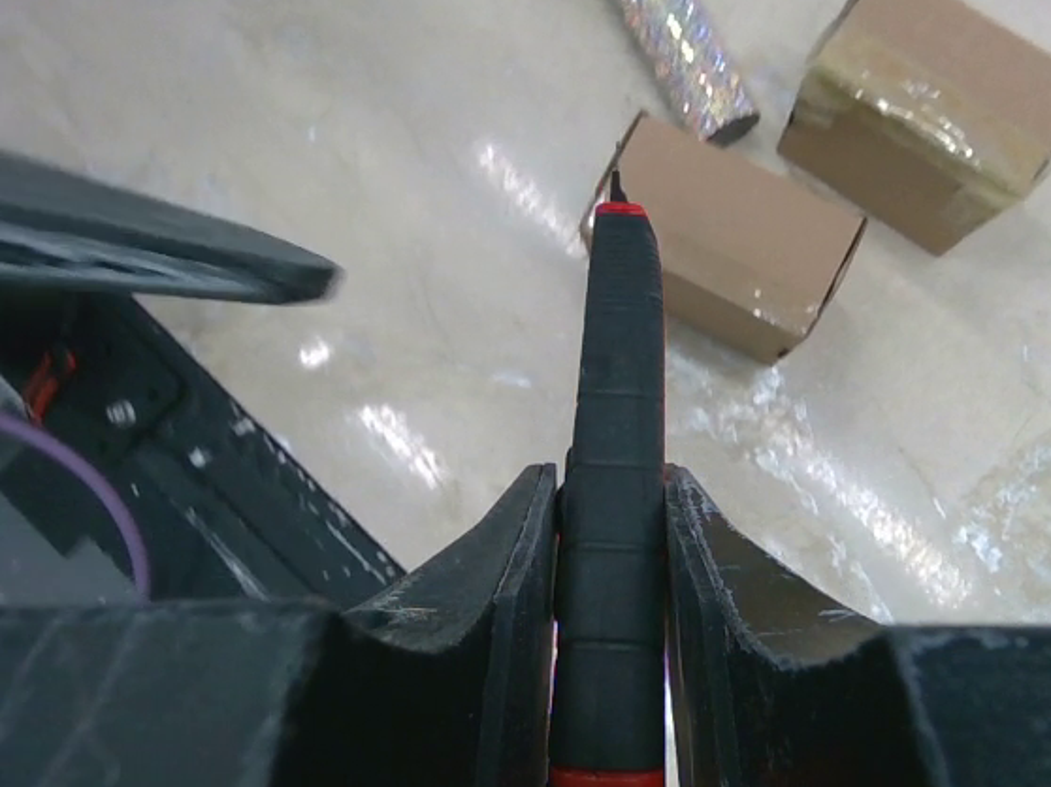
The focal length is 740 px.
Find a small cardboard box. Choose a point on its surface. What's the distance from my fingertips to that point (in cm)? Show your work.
Where the fingertips would meet: at (610, 482), depth ≈ 14.9 cm
Small cardboard box: at (931, 117), depth ≈ 32.0 cm
Forward = object depth − fingertip depth = 32.0 − 14.9 = 17.1 cm
Right of the fingertips ≈ 13.8 cm
Down from the fingertips ≈ -13.8 cm
Straight-line distance = √(forward² + right² + down²) = √(17.1² + 13.8² + (-13.8)²) = 25.9 cm
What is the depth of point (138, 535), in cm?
39.2
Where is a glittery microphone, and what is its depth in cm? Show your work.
Position in the image: (667, 19)
Edges: (640, 45), (701, 11)
Span in pixels = √((701 − 640)² + (45 − 11)²) = 70 px
Physical span ≈ 3.7 cm
Distance = focal length × physical span ÷ span in pixels = 740 × 3.7 ÷ 70 = 39.1 cm
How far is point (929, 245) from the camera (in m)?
0.408
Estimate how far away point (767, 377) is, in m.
0.413
